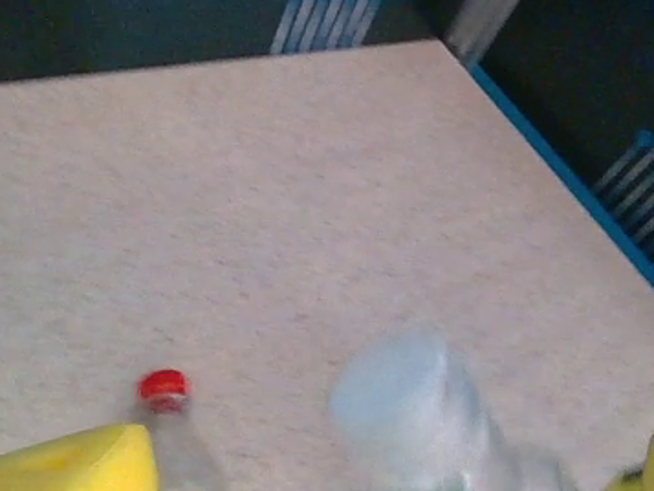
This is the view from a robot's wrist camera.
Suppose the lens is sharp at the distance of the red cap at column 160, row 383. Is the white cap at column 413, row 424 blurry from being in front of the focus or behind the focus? in front of the focus
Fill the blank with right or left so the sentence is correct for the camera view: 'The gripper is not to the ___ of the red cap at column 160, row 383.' left
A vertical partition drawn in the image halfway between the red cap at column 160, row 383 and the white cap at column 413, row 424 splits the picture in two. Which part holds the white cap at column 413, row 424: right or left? right
